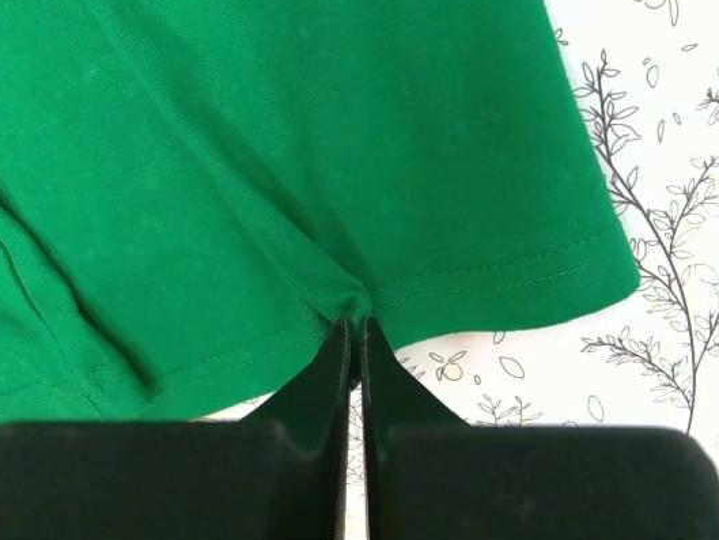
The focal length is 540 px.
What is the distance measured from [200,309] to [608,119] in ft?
0.431

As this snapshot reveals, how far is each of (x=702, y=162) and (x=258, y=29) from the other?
0.120 metres

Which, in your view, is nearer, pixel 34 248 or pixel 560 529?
pixel 560 529

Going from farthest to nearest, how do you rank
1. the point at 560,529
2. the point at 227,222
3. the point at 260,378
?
the point at 260,378
the point at 227,222
the point at 560,529

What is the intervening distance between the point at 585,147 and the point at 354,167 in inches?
2.41

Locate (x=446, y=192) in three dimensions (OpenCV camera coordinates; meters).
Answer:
(0.024, -0.022, 0.149)

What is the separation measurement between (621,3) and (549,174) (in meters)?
0.043

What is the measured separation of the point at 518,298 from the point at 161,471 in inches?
5.42

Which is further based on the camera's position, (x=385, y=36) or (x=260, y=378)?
(x=260, y=378)

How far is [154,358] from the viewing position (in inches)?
7.09

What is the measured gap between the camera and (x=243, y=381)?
0.593ft

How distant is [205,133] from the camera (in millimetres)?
146

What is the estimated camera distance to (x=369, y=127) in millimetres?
144

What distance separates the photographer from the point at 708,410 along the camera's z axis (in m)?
0.169

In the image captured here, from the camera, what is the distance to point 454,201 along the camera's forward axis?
0.150 m

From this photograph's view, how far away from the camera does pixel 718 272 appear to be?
0.150 m

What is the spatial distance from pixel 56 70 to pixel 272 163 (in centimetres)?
6.4

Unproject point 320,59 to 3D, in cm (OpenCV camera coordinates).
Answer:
(-1.0, -5.5, 13.7)

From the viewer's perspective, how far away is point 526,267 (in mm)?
152

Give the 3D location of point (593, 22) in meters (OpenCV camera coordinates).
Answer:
(0.056, -0.060, 0.127)

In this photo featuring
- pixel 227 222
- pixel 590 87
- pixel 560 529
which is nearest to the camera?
pixel 560 529

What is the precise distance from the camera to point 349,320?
147mm

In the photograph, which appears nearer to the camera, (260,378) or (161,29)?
(161,29)
